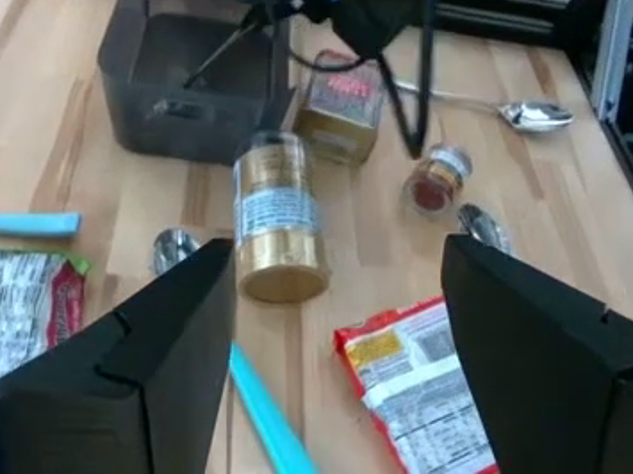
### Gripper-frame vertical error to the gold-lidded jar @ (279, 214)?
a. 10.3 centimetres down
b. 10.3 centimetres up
a

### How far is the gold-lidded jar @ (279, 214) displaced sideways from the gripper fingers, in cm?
1.7 centimetres to the left

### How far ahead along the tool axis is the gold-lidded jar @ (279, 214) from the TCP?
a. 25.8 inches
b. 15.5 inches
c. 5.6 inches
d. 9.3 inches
d

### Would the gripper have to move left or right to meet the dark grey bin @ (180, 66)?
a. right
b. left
b

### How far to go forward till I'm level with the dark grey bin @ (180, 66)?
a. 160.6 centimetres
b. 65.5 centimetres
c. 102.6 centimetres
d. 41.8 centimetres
d

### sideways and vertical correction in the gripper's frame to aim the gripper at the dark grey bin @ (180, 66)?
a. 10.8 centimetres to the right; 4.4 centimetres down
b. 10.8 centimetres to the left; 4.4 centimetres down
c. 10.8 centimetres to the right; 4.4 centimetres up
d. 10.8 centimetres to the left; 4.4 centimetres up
b

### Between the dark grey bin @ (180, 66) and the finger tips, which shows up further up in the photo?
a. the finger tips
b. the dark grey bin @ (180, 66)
b

